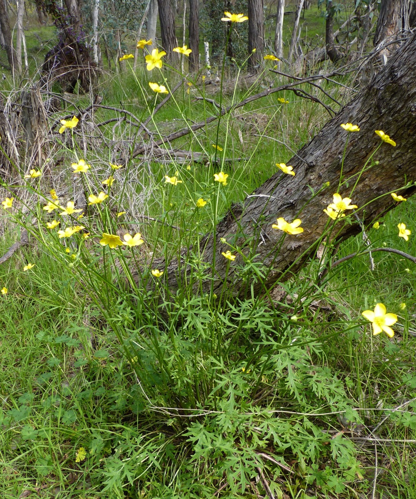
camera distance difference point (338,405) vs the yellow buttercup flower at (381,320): 0.12 m
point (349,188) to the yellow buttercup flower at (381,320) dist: 0.20 m
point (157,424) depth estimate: 0.61 m
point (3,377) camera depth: 0.66 m
